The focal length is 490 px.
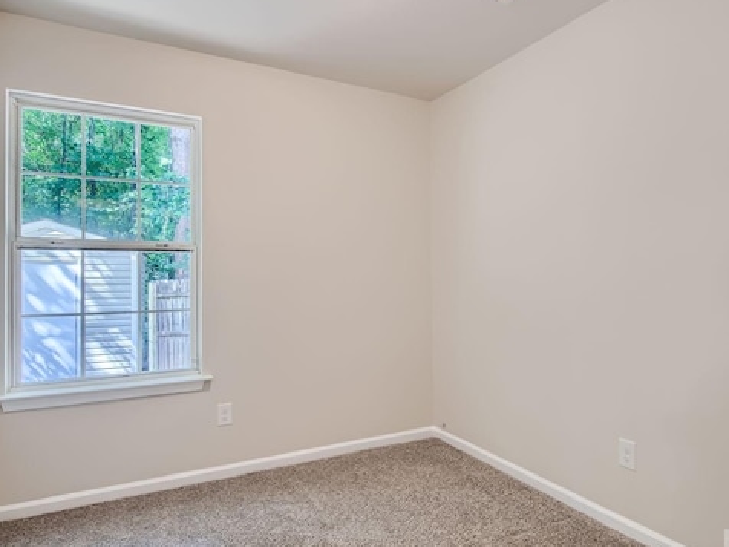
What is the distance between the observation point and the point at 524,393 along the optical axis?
2.70m

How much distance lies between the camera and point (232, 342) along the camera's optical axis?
114 inches

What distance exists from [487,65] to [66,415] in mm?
2973

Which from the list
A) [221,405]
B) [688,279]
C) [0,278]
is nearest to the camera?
[688,279]

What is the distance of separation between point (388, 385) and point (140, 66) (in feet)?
7.82

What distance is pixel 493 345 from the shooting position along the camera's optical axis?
293cm

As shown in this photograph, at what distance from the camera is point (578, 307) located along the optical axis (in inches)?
93.6

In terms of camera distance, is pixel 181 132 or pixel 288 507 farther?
pixel 181 132

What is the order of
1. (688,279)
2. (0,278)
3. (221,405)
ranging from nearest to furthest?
(688,279), (0,278), (221,405)

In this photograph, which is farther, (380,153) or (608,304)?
(380,153)

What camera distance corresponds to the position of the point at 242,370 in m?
2.92

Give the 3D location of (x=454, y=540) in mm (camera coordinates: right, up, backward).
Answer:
(394, -1166, -2090)

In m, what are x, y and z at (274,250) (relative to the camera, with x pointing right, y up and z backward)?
(-0.53, 0.13, -3.02)

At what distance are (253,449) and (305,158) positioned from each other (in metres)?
1.80

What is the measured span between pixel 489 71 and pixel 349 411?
231 cm

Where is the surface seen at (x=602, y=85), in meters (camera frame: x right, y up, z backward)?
(1.11, 0.87, -2.26)

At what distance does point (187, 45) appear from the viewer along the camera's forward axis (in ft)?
9.06

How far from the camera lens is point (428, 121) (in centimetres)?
354

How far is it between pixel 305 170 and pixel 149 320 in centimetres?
126

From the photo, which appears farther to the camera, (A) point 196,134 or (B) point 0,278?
(A) point 196,134

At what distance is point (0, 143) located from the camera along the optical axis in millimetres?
2442

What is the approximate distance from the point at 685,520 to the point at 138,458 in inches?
103

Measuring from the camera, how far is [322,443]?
314 centimetres
